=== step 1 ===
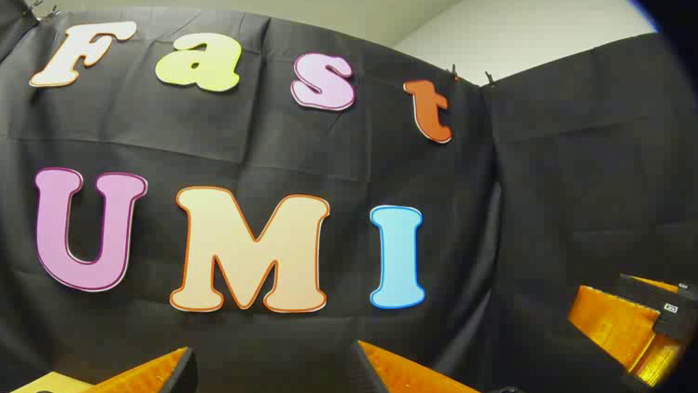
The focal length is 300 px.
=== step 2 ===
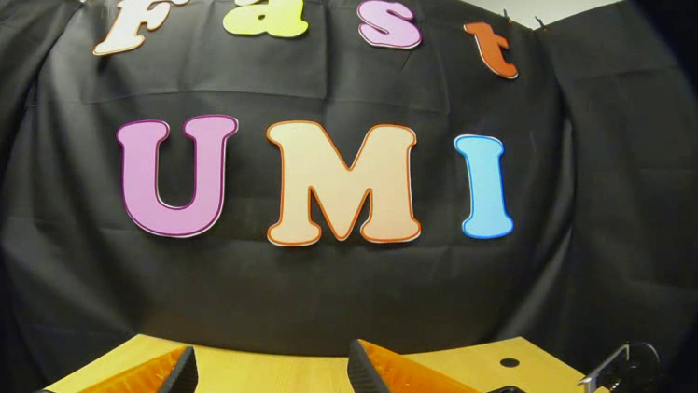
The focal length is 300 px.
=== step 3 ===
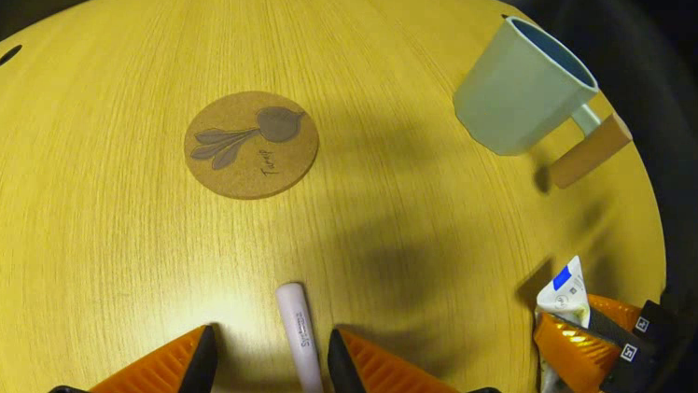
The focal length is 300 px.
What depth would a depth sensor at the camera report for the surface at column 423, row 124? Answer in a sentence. Along the camera's viewing axis, the surface at column 423, row 124 is 21.3 cm out.
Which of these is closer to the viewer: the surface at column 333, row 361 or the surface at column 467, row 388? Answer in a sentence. Of the two, the surface at column 333, row 361 and the surface at column 467, row 388, the one nearest the camera is the surface at column 333, row 361.
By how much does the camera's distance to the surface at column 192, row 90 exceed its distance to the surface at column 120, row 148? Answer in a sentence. The surface at column 192, row 90 sits deeper in the scene than the surface at column 120, row 148, by 2.8 cm.
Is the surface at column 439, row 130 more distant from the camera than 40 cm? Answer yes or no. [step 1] Yes
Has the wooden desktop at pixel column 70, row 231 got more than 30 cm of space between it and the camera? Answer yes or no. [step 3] No
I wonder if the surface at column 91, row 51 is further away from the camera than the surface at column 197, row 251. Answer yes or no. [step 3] Yes
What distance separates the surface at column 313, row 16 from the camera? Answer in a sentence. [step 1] Measured from the camera, the surface at column 313, row 16 is 181.1 cm away.
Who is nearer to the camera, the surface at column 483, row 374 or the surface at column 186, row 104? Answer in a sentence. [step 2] Between the surface at column 483, row 374 and the surface at column 186, row 104, the one closer to the camera is the surface at column 483, row 374.
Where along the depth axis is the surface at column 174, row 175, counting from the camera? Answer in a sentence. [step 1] From the lens, the surface at column 174, row 175 is about 58.8 cm away.
